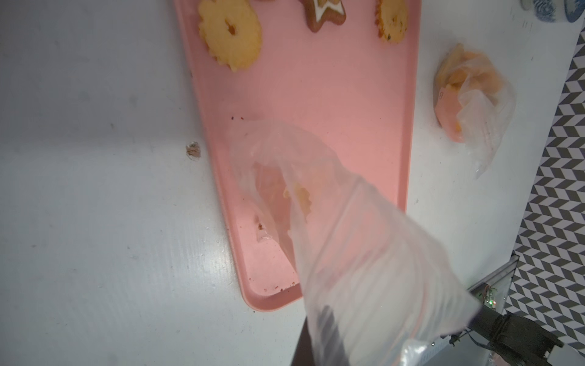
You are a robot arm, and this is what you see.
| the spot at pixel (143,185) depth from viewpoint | 0.147 metres |
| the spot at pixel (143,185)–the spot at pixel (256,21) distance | 0.141 metres |
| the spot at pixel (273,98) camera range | 0.176 metres |
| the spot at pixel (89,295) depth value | 0.147 metres |
